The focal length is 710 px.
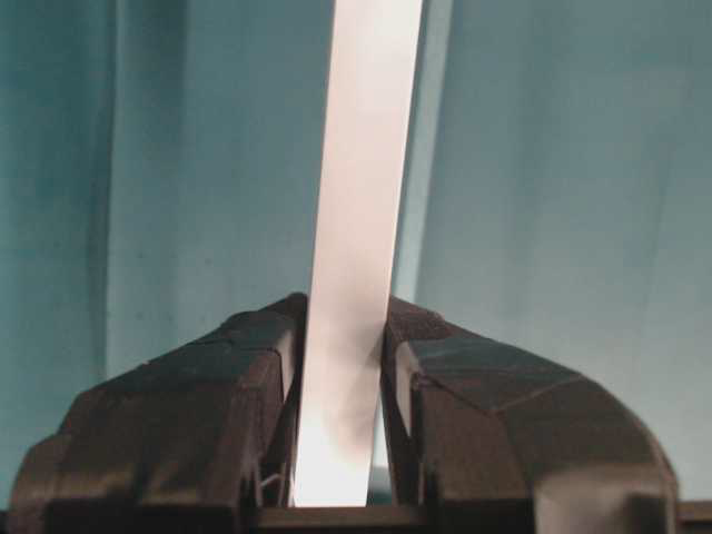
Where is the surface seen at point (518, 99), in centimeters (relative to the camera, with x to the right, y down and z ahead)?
(10.2, -9.4, 40.9)

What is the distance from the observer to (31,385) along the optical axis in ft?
1.45

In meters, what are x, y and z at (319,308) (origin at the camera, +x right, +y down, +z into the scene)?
(-0.004, 0.009, 0.132)

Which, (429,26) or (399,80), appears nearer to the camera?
(399,80)

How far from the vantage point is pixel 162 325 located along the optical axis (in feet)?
1.44

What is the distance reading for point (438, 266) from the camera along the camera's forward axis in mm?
427

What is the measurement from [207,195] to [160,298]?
2.78 inches

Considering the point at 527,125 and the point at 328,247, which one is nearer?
the point at 328,247

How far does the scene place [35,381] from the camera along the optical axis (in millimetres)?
442

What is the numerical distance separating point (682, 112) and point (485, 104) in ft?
0.37

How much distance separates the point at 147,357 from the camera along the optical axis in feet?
1.45

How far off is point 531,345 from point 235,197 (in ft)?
0.66

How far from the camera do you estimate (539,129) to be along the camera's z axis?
41.2cm

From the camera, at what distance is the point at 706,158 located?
0.41 m

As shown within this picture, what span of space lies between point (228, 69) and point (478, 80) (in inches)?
5.69

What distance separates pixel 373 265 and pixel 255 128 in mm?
302

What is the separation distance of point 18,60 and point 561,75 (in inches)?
12.35

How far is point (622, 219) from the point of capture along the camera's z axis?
42.0cm

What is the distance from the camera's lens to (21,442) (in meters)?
0.45

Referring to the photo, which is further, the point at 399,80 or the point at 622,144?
the point at 622,144

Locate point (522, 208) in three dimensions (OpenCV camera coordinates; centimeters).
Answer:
(10.6, -3.2, 42.1)
